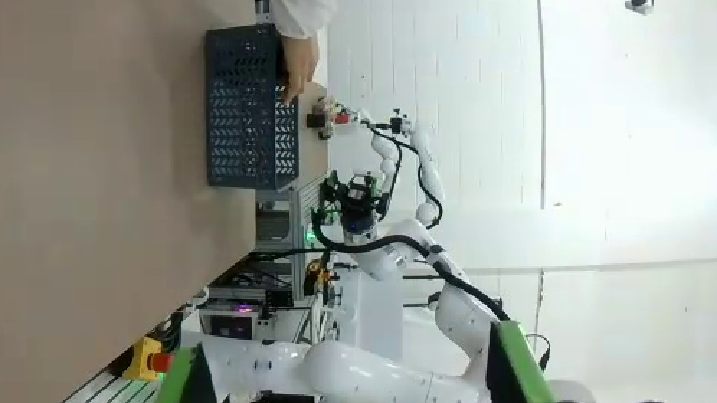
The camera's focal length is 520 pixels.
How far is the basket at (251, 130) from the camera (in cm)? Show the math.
Real size ≈ 27.8 cm
Edges: (249, 26), (254, 188)
Size in the image = sqrt((254 - 249)^2 + (188 - 26)^2) = 162 px
Depth = focal length * real size / size in the image = 520 * 27.8 / 162 = 89.2 cm
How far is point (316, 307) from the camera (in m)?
3.059
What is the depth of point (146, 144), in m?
0.668
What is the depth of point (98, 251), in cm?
54.7
